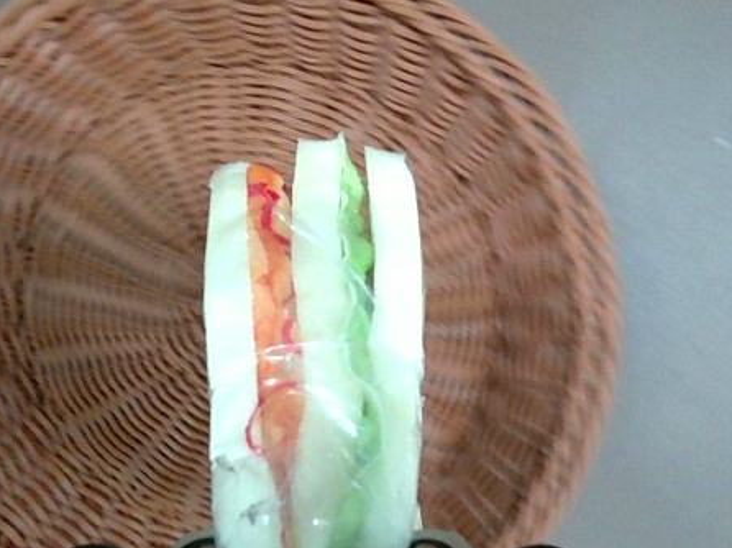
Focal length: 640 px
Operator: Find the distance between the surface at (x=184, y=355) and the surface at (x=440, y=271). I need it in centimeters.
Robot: About 12.1 centimeters apart.
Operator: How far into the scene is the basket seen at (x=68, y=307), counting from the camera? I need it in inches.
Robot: I'd estimate 11.4 inches.
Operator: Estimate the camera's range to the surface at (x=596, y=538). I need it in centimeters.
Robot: Somewhere near 30.0 centimeters.
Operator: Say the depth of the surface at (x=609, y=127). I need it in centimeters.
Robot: The camera is 28.2 centimeters from the surface at (x=609, y=127).
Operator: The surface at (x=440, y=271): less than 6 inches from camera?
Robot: No.
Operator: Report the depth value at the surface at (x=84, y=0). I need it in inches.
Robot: 9.4 inches or so.
